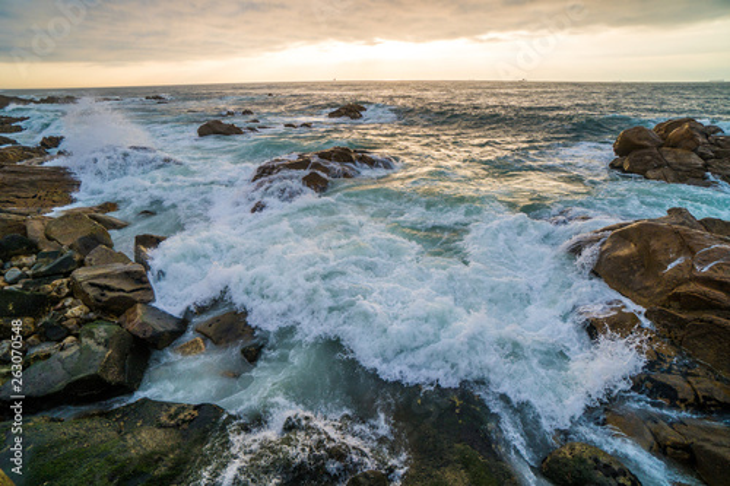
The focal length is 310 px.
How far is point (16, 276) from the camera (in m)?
5.211
